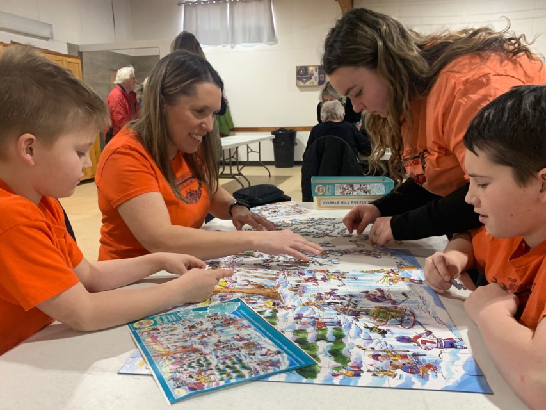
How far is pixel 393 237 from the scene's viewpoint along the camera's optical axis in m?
1.23

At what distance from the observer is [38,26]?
5.78m

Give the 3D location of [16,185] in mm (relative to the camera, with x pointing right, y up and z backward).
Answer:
(-493, 37, -831)

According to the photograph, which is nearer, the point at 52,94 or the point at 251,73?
the point at 52,94

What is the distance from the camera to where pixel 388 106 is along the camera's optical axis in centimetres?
118

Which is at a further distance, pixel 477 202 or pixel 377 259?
pixel 377 259

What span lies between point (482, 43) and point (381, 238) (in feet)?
1.88

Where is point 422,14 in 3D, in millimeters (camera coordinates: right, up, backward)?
(2331, 2974, -6682)

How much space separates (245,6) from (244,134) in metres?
2.15

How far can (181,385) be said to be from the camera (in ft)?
2.11

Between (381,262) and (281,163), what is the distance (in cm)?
653

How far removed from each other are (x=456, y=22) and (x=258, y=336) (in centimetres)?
720

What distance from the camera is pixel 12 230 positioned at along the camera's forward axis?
74cm

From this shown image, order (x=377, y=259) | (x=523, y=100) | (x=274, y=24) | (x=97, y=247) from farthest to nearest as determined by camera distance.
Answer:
1. (x=274, y=24)
2. (x=97, y=247)
3. (x=377, y=259)
4. (x=523, y=100)

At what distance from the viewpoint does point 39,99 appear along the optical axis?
0.80m

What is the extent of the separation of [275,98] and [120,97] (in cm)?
306

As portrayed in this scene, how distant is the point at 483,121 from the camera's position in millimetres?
756

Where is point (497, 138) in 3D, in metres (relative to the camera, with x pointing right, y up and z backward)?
(0.38, 0.11, -0.72)

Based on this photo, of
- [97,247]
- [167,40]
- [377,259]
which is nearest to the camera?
[377,259]

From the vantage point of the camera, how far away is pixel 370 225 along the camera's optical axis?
62.1 inches

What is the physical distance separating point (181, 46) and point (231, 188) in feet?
10.6

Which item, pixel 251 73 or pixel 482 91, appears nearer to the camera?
pixel 482 91

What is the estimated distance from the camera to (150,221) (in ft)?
3.88
